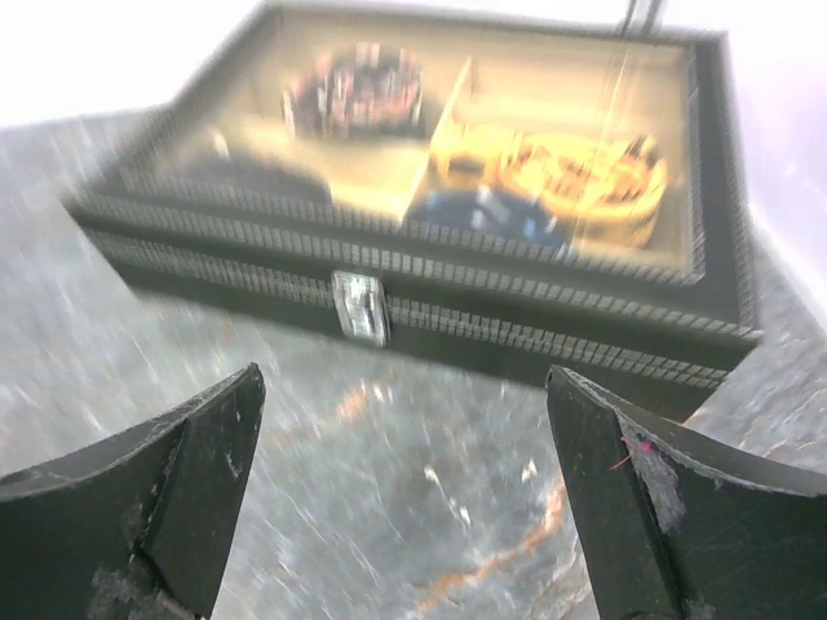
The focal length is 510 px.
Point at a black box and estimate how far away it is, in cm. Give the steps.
Position in the image: (526, 181)
Edge pixels: (173, 103), (749, 238)
Apparent size = sqrt((749 - 173)**2 + (238 - 103)**2) = 592 px
Physical size ~ 32.6 cm
Distance from the camera = focal length * physical size / apparent size = 510 * 32.6 / 592 = 28.1 cm
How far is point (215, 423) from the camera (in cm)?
11.3
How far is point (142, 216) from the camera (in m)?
0.256
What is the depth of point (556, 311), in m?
0.219
